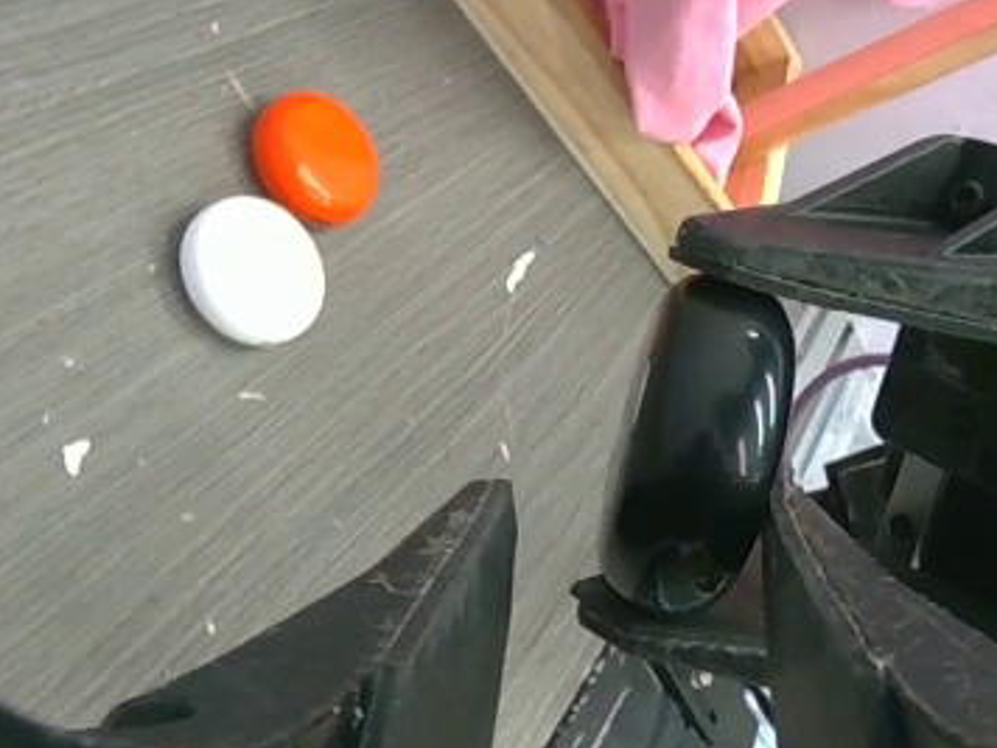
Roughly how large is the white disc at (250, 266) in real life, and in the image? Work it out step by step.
True size ≈ 4.8 cm
Endpoints: (218, 202), (287, 340)
Size in the image = sqrt((287 - 218)^2 + (340 - 202)^2) = 154 px
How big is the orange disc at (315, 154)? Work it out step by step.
True size ≈ 4.7 cm
Endpoints: (315, 93), (315, 222)
Size in the image = 222 - 93 = 129 px
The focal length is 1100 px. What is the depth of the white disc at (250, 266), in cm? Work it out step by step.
Distance from the camera = focal length * true size / size in the image = 1100 * 4.8 / 154 = 34.3 cm
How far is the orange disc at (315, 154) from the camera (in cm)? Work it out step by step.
Distance from the camera = focal length * true size / size in the image = 1100 * 4.7 / 129 = 40.1 cm
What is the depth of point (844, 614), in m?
0.10
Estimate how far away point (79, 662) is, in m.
0.29
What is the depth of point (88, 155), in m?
0.33
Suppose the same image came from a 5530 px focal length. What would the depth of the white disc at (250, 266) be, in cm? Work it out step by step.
Distance from the camera = focal length * true size / size in the image = 5530 * 4.8 / 154 = 172.4 cm
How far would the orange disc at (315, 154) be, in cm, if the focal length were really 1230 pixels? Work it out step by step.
Distance from the camera = focal length * true size / size in the image = 1230 * 4.7 / 129 = 44.8 cm
